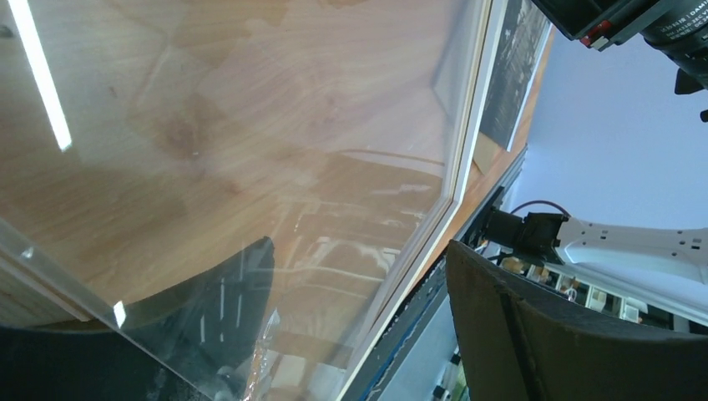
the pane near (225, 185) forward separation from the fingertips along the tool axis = 3.0 cm.
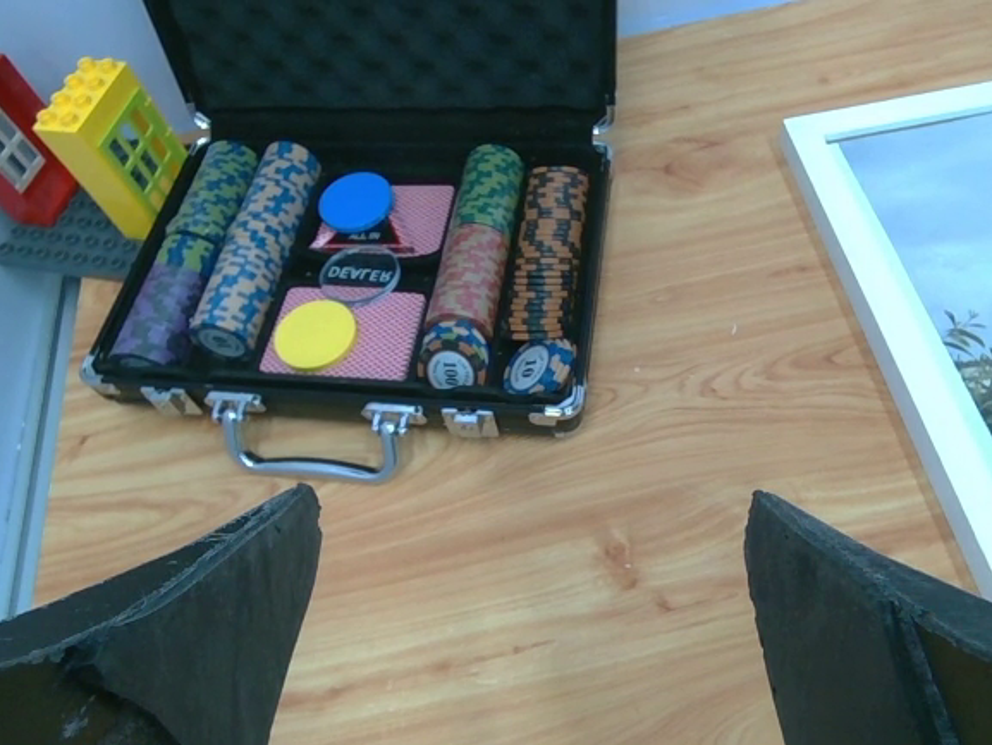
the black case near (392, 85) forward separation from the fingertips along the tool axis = 40.6 cm.
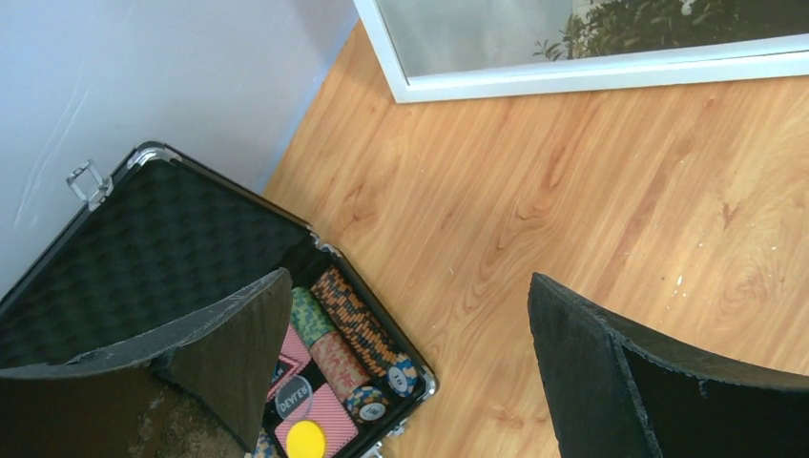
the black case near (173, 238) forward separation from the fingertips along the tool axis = 16.0 cm.
